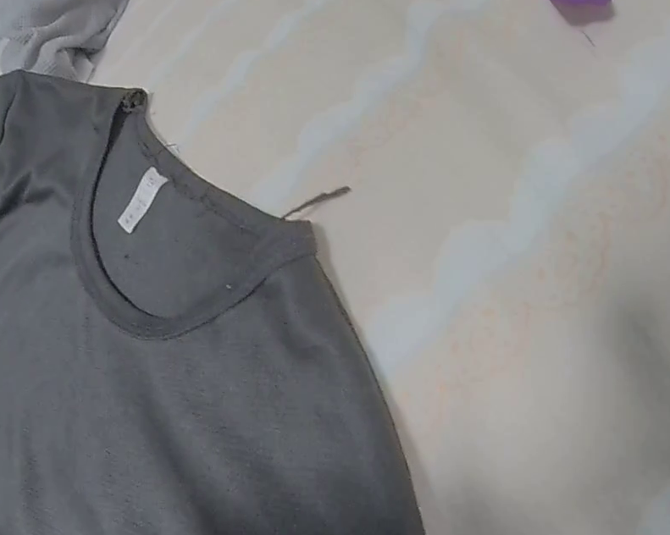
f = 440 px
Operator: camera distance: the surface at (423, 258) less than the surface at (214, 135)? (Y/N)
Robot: Y
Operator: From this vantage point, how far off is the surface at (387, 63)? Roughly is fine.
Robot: 165 mm
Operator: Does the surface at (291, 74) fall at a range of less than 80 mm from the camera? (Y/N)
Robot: N
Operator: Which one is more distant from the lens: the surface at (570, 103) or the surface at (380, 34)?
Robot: the surface at (380, 34)
